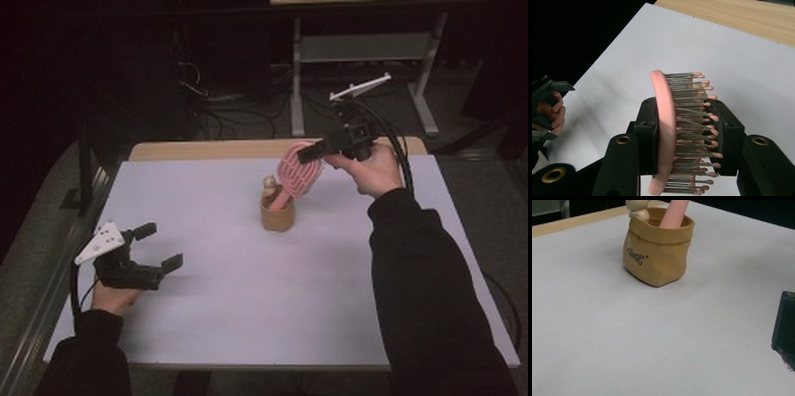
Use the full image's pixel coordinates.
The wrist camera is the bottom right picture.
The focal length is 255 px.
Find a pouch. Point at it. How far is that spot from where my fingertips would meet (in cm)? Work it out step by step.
Where the fingertips would meet: at (648, 299), depth ≈ 11.4 cm
Pouch: at (657, 248), depth ≈ 28.6 cm
Forward = object depth − fingertip depth = 28.6 − 11.4 = 17.2 cm
Right of the fingertips ≈ 2.5 cm
Down from the fingertips ≈ -4.6 cm
Distance = √(forward² + right² + down²) = √(17.2² + 2.5² + (-4.6)²) = 18.0 cm
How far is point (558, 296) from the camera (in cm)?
28.5
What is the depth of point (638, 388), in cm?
19.6
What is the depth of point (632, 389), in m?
0.195
